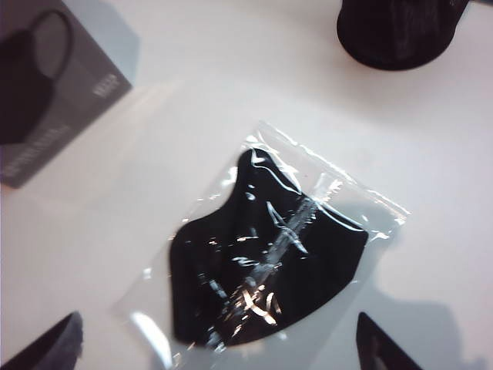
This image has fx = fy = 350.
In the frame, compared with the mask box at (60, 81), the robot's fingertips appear lower.
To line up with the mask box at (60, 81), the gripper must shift left.
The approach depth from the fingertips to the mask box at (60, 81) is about 6.8 in.
